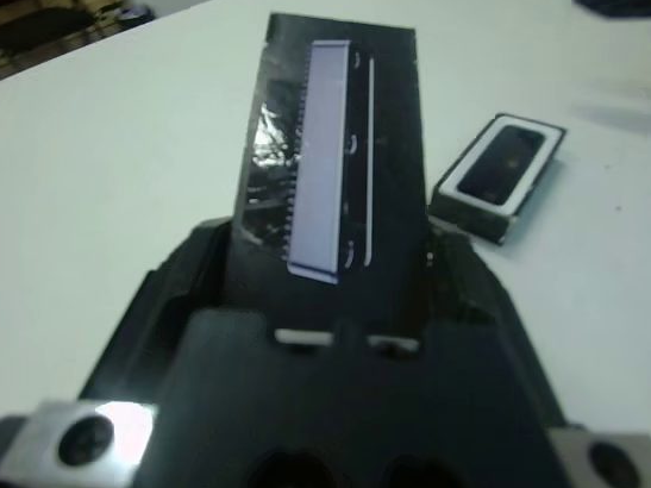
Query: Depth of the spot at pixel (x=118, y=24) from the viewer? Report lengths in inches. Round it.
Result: 90 in
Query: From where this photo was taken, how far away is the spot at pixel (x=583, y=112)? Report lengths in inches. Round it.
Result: 12 in
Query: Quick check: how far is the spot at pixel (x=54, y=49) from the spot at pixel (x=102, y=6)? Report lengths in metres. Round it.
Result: 0.42 m
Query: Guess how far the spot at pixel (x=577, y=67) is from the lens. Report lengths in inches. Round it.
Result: 14 in
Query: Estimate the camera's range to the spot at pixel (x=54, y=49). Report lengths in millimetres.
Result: 2027 mm
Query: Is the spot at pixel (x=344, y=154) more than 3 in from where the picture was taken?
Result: yes
